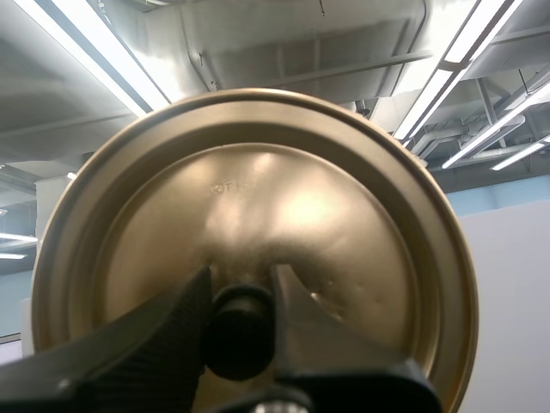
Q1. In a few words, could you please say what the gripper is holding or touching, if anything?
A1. A round golden lid's black knob

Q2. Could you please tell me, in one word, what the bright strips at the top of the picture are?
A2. Lights

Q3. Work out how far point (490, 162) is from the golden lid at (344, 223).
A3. 6.56 m

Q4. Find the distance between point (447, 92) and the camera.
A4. 2.52 m

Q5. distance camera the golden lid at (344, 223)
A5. 0.14 m

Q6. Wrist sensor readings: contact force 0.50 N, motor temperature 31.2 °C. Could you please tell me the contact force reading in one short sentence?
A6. The contact force reading is 0.50 N.

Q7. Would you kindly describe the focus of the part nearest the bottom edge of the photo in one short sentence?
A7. The dark part nearest the bottom edge looks blurry and out of focus.

